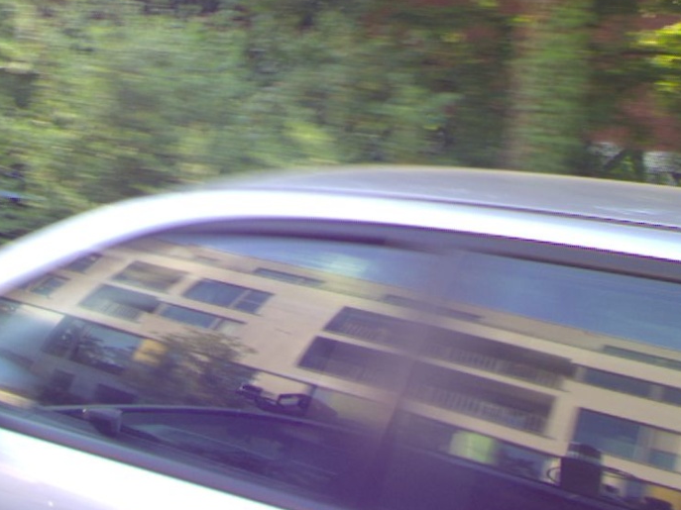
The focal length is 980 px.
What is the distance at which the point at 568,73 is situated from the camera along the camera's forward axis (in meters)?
5.40

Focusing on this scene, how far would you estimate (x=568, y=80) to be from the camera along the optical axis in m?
5.38

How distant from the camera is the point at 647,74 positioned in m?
7.04

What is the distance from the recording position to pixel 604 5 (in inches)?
276

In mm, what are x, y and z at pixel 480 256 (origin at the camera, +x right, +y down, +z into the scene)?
(214, -1, 1649)

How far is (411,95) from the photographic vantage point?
591 cm

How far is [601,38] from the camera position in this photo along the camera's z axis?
728cm

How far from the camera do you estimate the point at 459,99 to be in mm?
6763

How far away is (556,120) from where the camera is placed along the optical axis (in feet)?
17.7

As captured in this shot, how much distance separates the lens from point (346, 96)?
19.0ft
